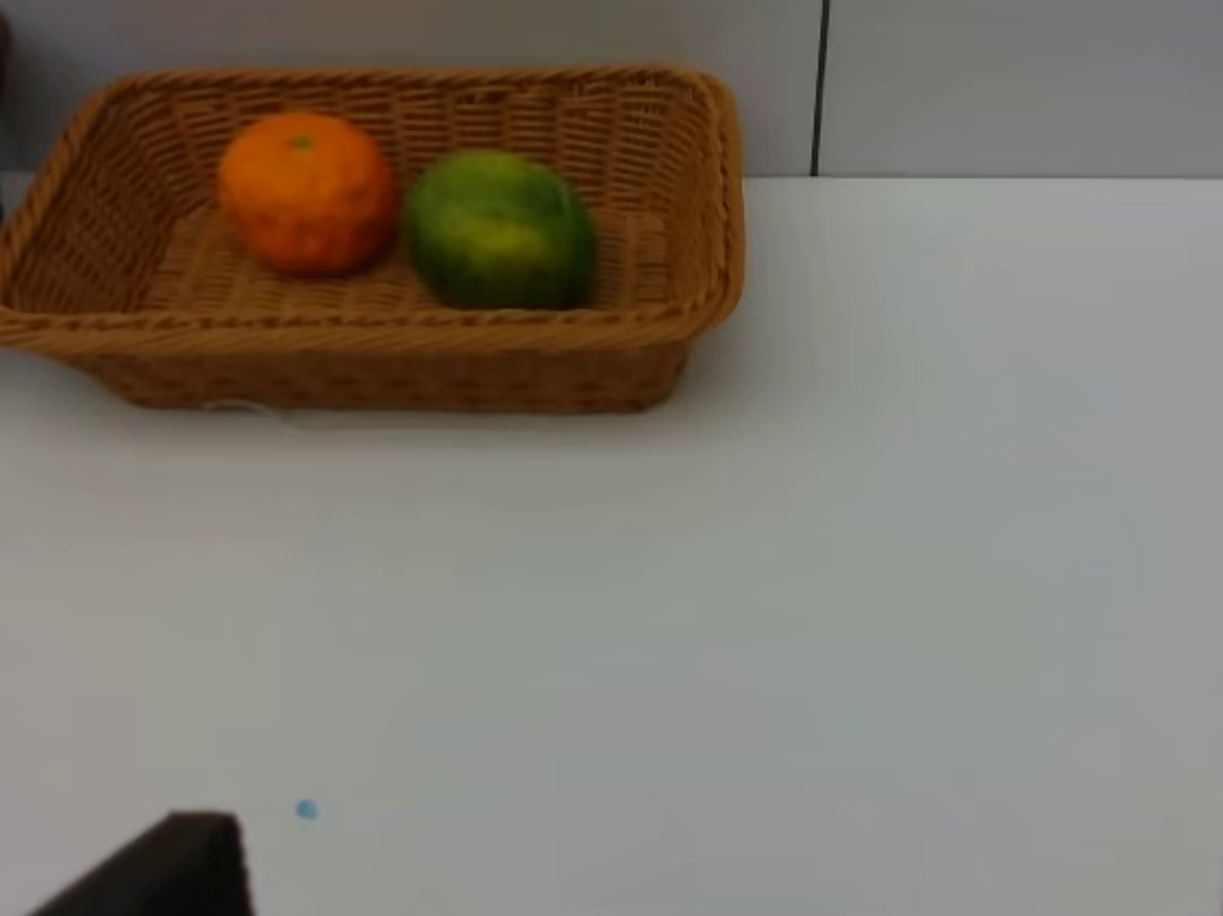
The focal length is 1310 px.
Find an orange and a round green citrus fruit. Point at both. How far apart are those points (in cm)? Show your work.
Orange: pixel (307, 194), depth ≈ 54.7 cm
Round green citrus fruit: pixel (501, 233), depth ≈ 52.6 cm
Offset in the image plane ≈ 8.5 cm
Depth offset = 54.7 − 52.6 = 2.1 cm
Straight-line distance = √(offset in the image plane² + depth offset²) = √(8.5² + 2.1²) = 8.8 cm
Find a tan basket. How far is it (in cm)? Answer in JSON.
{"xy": [127, 283], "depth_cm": 57.0}
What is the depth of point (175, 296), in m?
0.580
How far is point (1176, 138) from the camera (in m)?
0.637
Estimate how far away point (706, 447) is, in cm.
53.3
